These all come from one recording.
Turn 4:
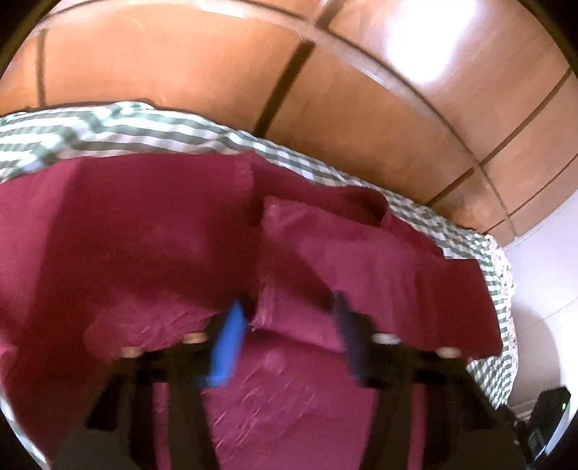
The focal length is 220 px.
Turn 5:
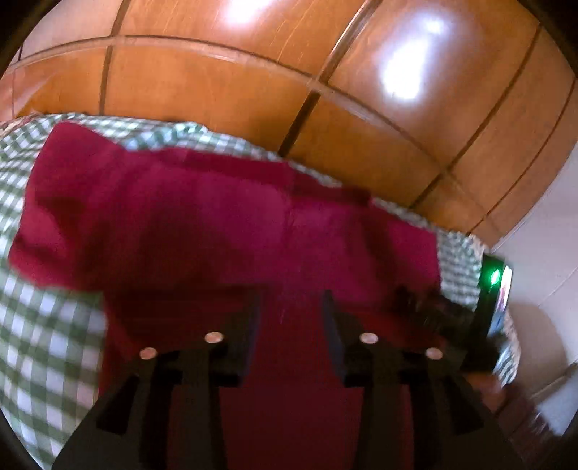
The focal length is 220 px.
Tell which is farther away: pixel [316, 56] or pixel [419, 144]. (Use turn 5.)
pixel [419, 144]
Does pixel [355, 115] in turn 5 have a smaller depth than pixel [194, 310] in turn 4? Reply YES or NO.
NO
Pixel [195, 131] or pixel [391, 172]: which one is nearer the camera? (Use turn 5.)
pixel [195, 131]
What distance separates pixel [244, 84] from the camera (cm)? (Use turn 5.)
approximately 32.1 cm
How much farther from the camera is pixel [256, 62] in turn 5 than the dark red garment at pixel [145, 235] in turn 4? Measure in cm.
18.2 cm
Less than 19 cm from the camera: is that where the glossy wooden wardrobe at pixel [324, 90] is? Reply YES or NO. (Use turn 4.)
NO
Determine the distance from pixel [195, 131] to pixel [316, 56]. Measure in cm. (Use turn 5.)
approximately 24.8 cm
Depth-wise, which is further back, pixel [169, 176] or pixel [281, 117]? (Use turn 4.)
pixel [281, 117]
